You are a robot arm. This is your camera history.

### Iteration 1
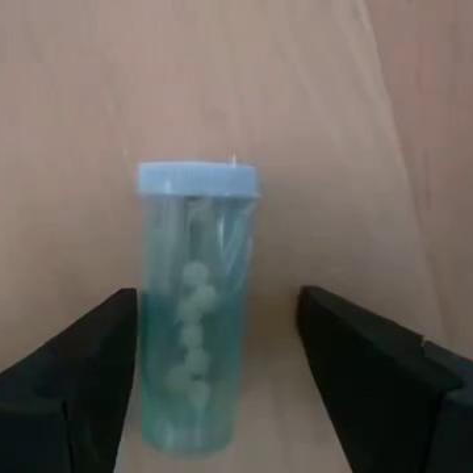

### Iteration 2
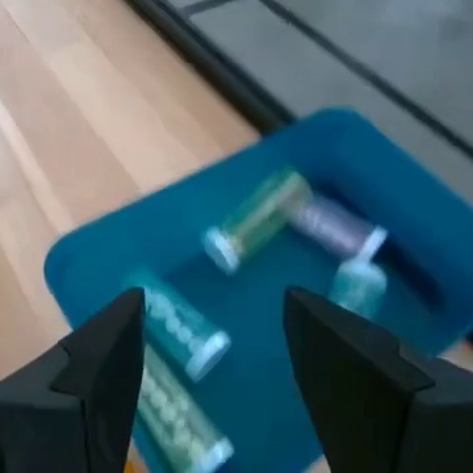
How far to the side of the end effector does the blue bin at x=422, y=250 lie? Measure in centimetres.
12.0 centimetres right

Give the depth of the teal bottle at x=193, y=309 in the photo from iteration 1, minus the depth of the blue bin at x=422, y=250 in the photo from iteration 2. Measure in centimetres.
-12.6 centimetres

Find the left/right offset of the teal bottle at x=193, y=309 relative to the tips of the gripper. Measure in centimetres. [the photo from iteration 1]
0.8 centimetres left

